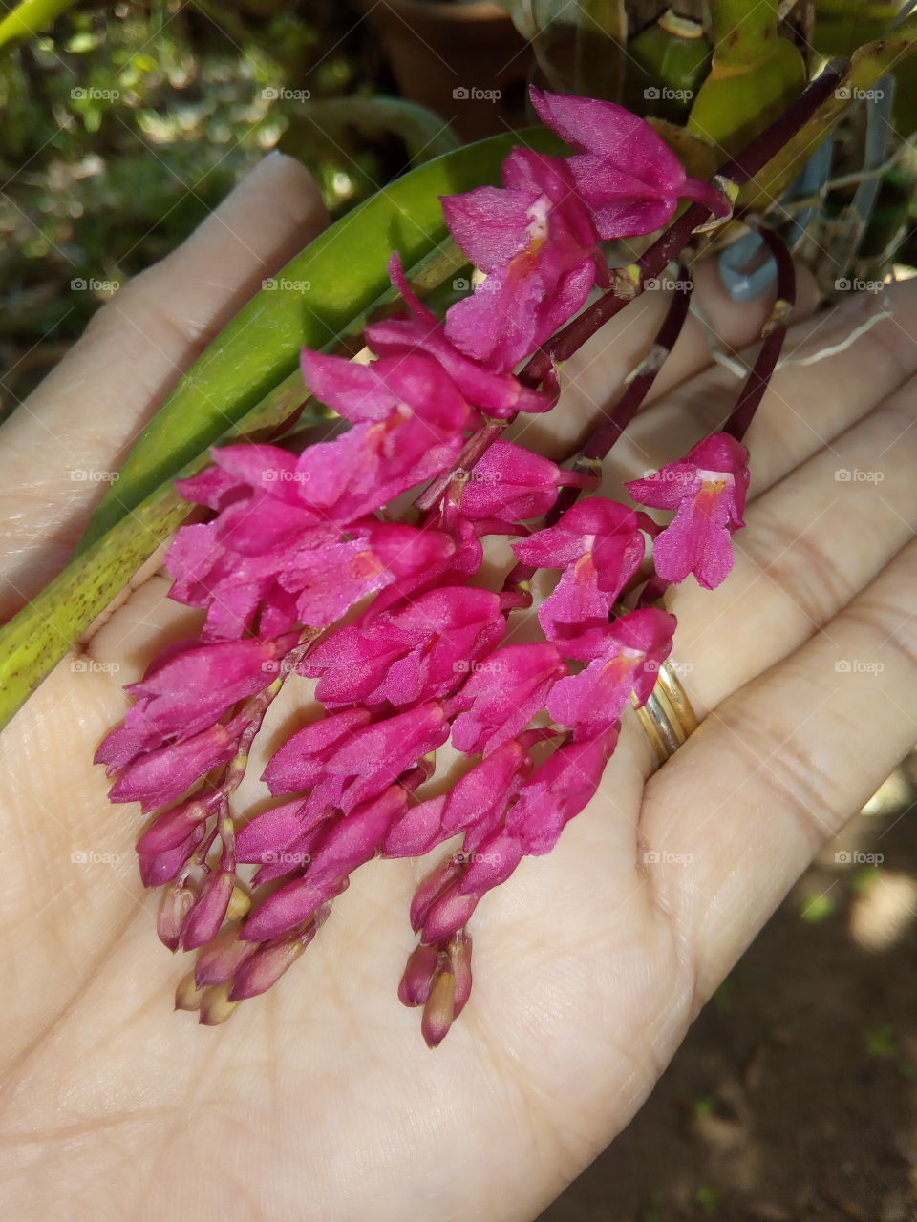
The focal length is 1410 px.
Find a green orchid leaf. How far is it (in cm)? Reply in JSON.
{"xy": [300, 314], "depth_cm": 17.7}
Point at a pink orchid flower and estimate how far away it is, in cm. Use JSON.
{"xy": [521, 260], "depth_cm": 15.0}
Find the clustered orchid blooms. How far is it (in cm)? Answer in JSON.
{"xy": [419, 602], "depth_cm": 15.6}
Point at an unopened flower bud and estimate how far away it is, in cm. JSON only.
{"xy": [274, 959], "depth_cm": 17.8}
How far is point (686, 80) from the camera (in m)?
0.197
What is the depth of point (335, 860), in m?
0.165
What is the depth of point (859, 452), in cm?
22.1
